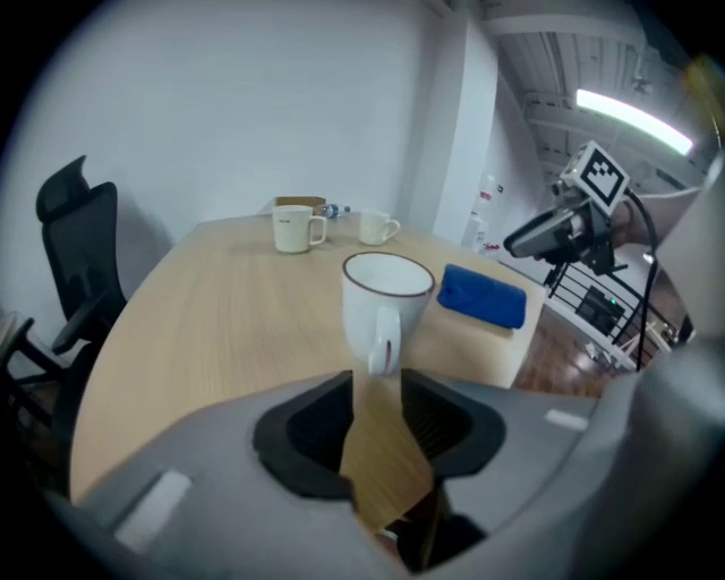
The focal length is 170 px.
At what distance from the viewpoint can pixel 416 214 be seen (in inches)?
45.18

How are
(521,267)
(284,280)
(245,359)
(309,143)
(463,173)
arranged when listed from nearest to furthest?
(245,359) → (284,280) → (309,143) → (463,173) → (521,267)

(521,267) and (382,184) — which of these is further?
(521,267)

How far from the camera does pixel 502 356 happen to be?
0.612 feet

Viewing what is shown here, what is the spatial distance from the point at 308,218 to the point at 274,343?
0.278 metres

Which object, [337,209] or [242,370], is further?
[337,209]

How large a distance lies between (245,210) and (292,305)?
75.2 centimetres

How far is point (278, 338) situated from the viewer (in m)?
0.173

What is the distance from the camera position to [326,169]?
76.9 centimetres

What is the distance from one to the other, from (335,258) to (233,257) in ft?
0.739

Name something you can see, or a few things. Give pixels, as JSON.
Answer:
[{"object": "handle", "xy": [383, 341]}]

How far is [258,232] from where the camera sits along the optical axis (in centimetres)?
46.5

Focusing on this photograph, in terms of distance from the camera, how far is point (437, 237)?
0.730m

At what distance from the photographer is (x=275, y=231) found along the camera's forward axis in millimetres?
335

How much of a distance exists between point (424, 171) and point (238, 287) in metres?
1.254

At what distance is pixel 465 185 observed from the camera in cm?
100.8

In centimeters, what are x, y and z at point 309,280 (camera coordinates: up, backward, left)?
(1.4, -28.0, 9.4)

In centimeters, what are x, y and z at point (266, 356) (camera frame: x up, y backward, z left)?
(-6.8, -15.1, 9.9)
